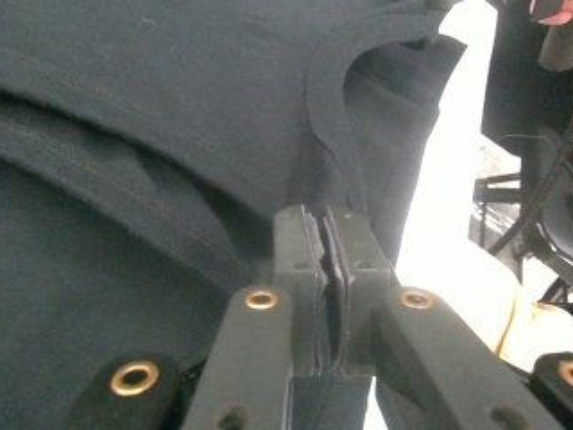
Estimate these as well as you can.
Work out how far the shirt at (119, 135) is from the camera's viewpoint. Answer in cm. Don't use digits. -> Fourteen centimetres
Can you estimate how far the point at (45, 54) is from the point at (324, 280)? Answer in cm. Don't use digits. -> Fifteen centimetres
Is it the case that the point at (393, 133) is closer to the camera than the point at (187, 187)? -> Nope
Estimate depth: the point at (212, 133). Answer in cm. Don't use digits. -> Seventeen centimetres
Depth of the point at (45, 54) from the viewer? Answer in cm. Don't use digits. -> Fifteen centimetres
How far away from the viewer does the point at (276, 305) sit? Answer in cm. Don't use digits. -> Seven centimetres
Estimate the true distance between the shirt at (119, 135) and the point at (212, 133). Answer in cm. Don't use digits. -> Four centimetres
